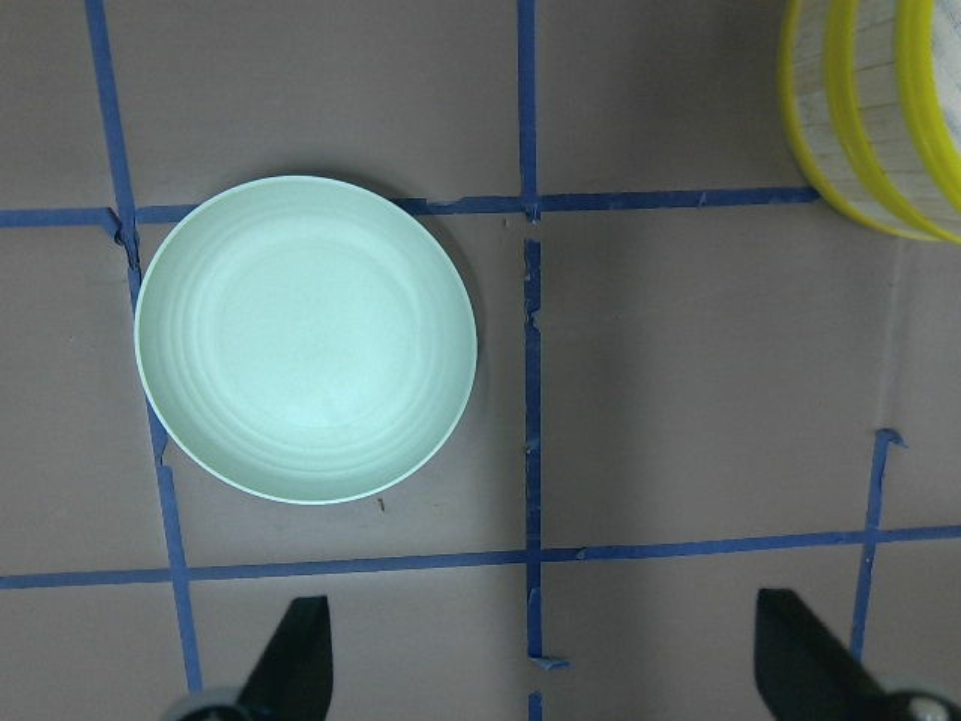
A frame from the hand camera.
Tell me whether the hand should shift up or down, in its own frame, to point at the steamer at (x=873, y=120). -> To aim directly at the steamer at (x=873, y=120), the end effector must shift, in its own frame, up.
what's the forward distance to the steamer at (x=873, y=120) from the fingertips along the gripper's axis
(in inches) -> Close to 7.7 inches.
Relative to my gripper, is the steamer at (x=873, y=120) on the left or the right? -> Hmm, right.
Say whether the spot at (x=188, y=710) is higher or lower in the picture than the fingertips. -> In the picture, the spot at (x=188, y=710) appears lower than the fingertips.
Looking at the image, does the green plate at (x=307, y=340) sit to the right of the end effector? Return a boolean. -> false
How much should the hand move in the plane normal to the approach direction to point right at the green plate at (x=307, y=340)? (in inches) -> You'd move 4.9 inches to the left and 1.6 inches up.
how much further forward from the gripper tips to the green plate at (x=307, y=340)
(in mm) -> Roughly 278 millimetres.
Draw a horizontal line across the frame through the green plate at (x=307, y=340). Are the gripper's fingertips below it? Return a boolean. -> True.
